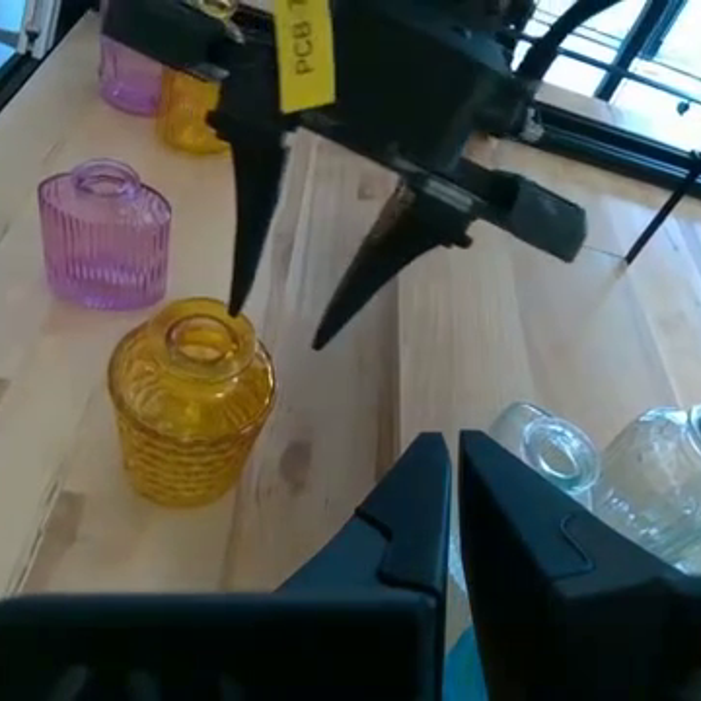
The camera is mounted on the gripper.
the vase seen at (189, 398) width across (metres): 0.068
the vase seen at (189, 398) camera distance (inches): 10.3
